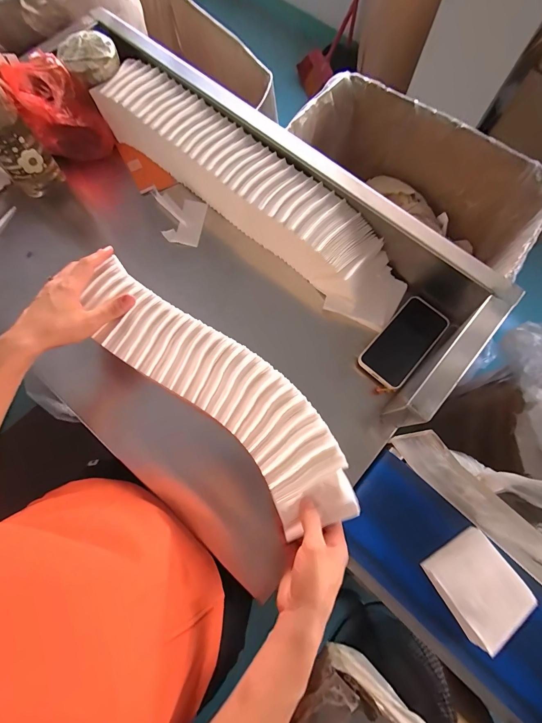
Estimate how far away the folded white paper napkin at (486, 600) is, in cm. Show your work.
Endpoints: (446, 544), (514, 634)
Physical size ≈ 14.1 cm
Size in pixels = √((514 - 446)² + (634 - 544)²) = 113 px
Focal length ≈ 320 px
Distance = focal length · physical size / size in pixels = 320 · 14.1 / 113 = 39.9 cm
